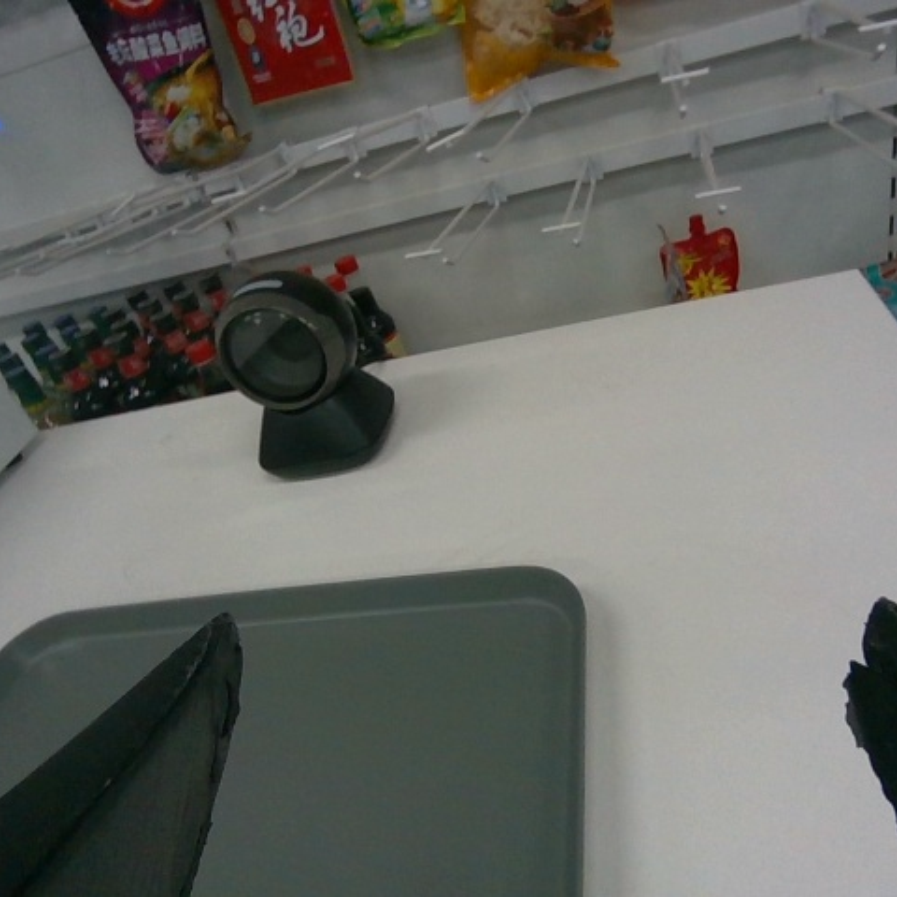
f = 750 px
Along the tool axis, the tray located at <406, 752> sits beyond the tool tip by 142mm.
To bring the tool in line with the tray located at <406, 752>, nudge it left.
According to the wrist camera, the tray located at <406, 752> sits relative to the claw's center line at 204mm down.
